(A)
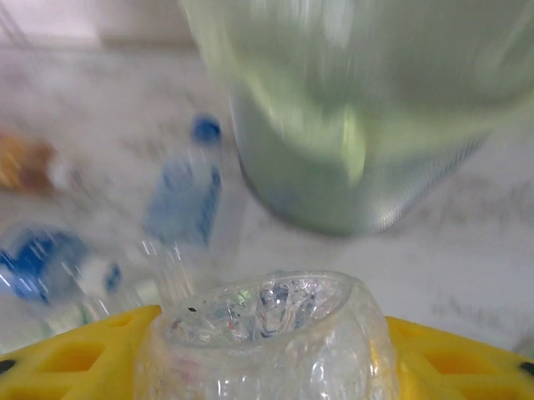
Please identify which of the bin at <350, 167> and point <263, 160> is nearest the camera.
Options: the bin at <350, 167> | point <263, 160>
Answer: the bin at <350, 167>
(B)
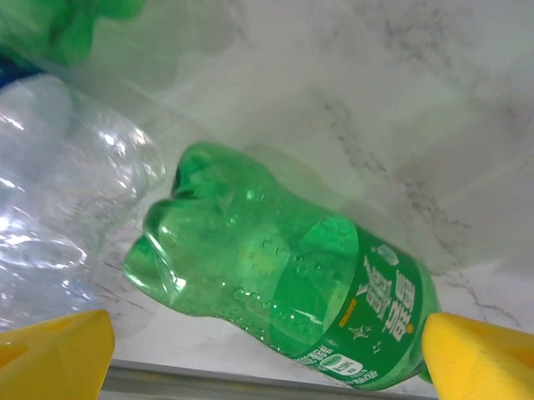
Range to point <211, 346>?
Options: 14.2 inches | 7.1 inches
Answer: 7.1 inches
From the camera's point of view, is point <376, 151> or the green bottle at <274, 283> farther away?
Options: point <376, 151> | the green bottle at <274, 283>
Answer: point <376, 151>
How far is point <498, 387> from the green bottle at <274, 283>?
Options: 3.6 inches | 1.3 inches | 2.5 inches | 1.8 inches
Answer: 2.5 inches
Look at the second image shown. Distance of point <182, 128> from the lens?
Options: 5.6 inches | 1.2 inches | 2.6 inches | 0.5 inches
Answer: 5.6 inches
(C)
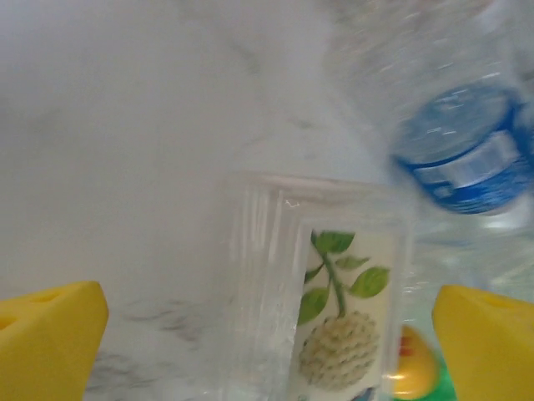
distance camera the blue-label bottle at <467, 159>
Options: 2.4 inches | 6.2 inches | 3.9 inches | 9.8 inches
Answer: 6.2 inches
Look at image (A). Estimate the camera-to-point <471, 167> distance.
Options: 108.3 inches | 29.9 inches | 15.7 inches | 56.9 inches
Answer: 15.7 inches
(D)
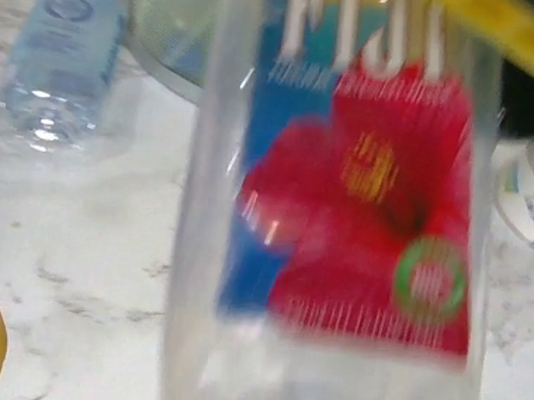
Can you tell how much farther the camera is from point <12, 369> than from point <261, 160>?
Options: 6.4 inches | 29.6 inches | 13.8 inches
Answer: 6.4 inches
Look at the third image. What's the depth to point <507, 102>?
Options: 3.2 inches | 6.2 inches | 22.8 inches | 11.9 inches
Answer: 6.2 inches
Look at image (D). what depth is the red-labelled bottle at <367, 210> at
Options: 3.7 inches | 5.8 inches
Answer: 3.7 inches
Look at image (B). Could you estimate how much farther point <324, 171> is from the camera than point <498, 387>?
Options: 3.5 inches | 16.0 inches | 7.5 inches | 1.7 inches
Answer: 3.5 inches
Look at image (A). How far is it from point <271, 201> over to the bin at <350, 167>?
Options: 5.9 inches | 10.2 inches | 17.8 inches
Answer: 5.9 inches
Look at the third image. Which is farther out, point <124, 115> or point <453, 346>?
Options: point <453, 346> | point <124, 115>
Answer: point <124, 115>
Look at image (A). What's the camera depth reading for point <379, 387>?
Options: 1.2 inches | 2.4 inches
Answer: 2.4 inches
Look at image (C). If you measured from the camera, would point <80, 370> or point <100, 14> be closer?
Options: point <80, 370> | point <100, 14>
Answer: point <80, 370>
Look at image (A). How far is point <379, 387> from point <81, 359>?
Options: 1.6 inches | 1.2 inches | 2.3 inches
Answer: 2.3 inches
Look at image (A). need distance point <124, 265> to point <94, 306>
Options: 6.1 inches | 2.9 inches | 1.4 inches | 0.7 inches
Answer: 2.9 inches
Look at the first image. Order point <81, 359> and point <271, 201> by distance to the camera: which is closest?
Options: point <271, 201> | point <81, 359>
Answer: point <81, 359>
